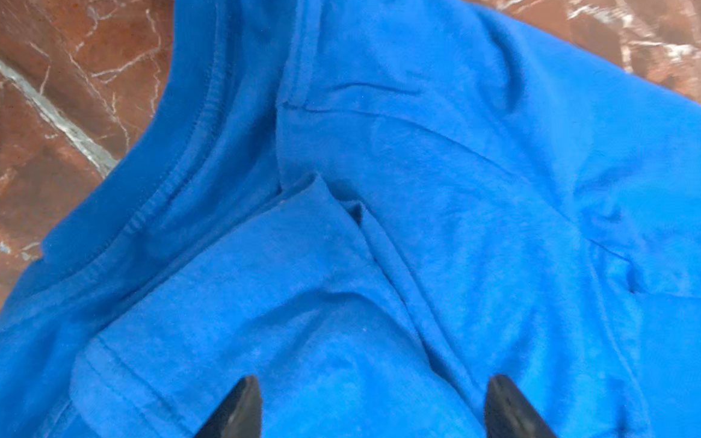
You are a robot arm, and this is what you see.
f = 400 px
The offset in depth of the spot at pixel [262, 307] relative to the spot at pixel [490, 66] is -3 centimetres.
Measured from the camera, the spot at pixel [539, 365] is 20 centimetres away.
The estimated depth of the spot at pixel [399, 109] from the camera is 18 centimetres.
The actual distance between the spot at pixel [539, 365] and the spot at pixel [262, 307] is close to 14 centimetres.
